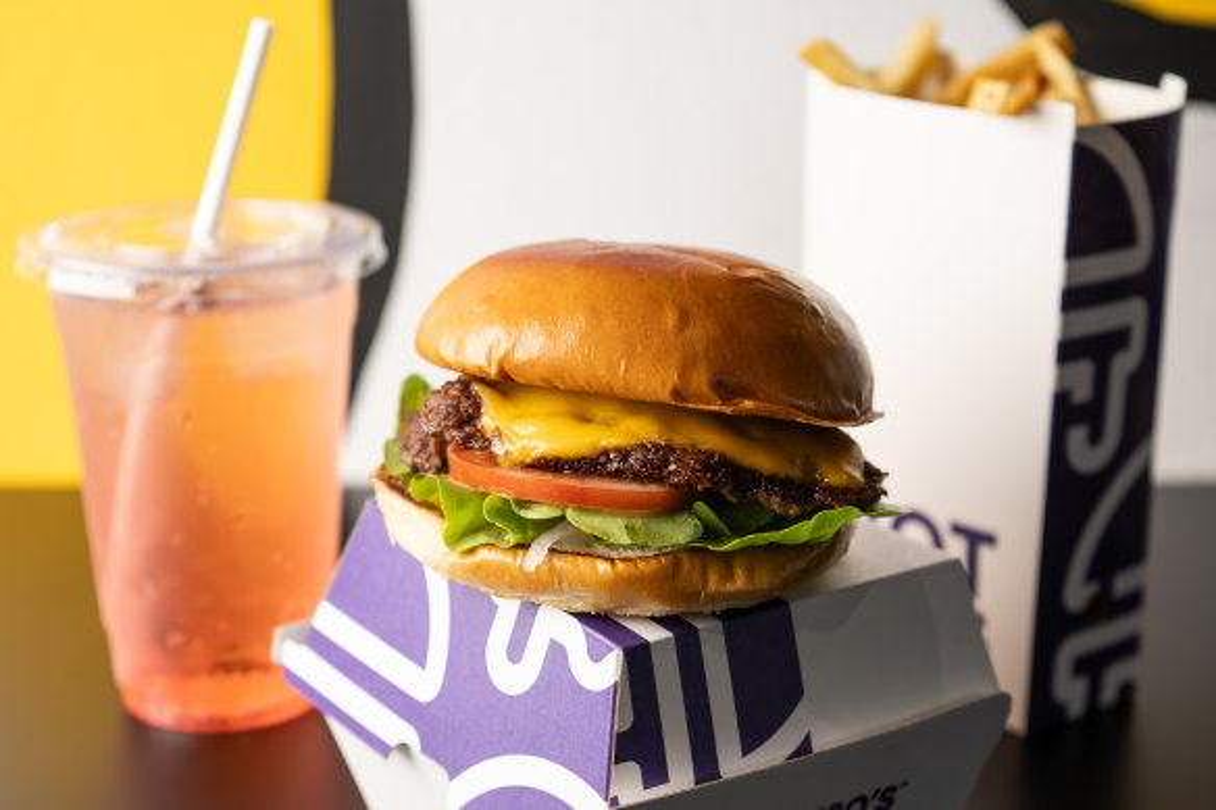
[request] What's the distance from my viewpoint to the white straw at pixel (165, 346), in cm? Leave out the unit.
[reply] 59.5
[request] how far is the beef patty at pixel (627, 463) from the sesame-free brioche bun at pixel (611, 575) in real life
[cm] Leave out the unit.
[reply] 2.6
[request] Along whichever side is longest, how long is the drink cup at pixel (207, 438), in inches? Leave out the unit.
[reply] 5.5
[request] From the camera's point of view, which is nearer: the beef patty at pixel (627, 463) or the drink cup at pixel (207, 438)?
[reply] beef patty
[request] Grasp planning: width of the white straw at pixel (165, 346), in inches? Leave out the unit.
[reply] 0.3
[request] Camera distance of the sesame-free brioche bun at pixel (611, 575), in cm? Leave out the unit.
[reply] 50.2
